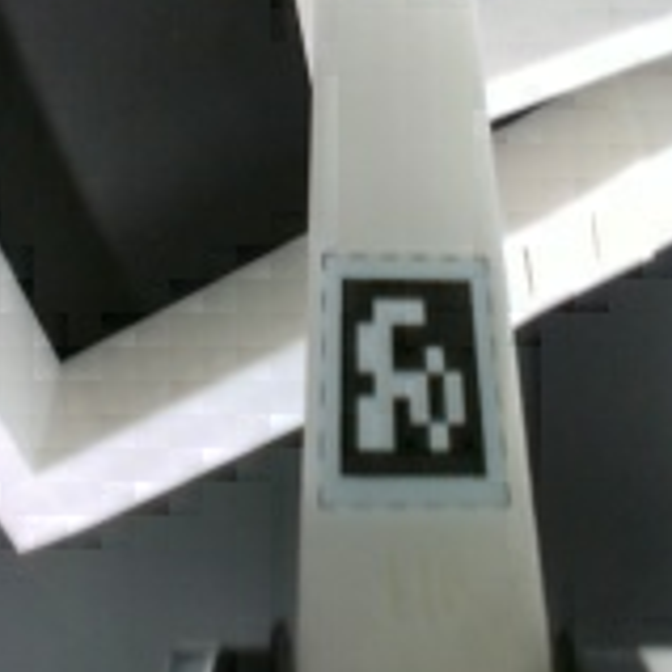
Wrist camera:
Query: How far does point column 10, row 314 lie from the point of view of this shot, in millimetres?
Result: ~236 millimetres
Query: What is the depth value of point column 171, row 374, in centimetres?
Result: ~22.8 centimetres
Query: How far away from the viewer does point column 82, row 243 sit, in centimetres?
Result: ~23.4 centimetres
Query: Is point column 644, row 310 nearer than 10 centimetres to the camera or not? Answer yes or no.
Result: no
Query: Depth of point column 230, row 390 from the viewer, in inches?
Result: ~8.6 inches
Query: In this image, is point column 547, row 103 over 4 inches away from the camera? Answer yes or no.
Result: yes
